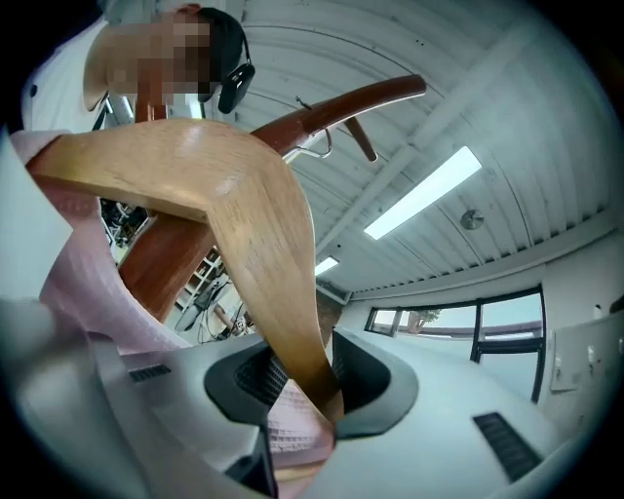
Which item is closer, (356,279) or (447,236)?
(447,236)

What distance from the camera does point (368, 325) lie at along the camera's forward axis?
3.31m

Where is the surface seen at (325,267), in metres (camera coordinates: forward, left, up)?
(2.930, -0.273, -0.265)

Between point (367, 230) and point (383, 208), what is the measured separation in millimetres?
392

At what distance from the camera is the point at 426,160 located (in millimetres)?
927

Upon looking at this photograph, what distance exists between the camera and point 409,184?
3.941 feet

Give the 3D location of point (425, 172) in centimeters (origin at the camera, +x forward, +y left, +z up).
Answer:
(101.8, -100.8, 72.9)

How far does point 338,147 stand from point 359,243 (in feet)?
4.86

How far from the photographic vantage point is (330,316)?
13.061 feet

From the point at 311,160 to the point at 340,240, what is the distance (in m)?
1.40

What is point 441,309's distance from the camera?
1.95 m

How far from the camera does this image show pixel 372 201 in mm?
1585

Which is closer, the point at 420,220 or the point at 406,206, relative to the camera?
the point at 406,206

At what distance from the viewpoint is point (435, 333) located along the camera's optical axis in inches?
72.16

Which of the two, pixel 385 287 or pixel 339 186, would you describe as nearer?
pixel 339 186

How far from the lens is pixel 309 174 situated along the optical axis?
172.2cm

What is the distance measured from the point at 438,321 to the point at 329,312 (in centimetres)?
270.8
